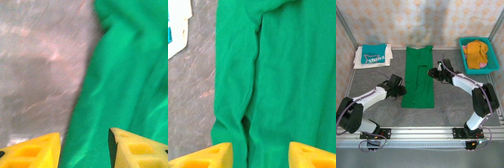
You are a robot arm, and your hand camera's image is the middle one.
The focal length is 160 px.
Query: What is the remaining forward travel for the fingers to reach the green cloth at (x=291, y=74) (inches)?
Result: 4.7 inches
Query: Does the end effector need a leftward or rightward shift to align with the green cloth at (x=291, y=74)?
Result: right
